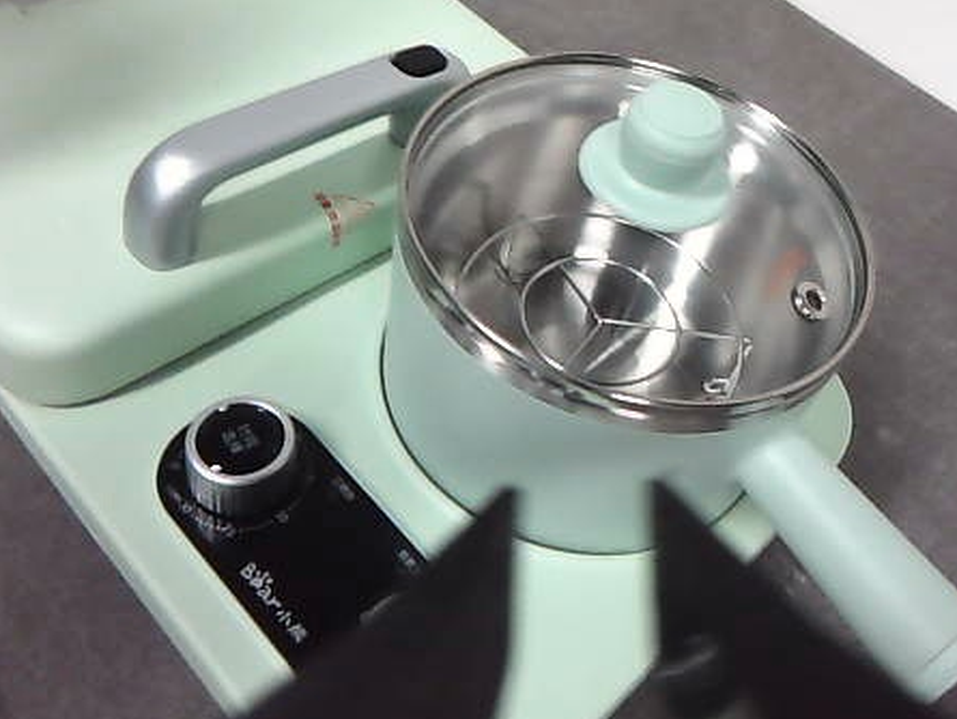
1. What planar nudge makes the fingers point straight at the steel handle at (x=254, y=134)?
A. left 4.3 inches, up 0.0 inches B. right 4.3 inches, up 0.0 inches
A. left 4.3 inches, up 0.0 inches
2. How far does the arm still need to advance before the fingertips are even with the steel handle at (x=254, y=134)?
A. 4.8 inches B. 8.5 inches
B. 8.5 inches
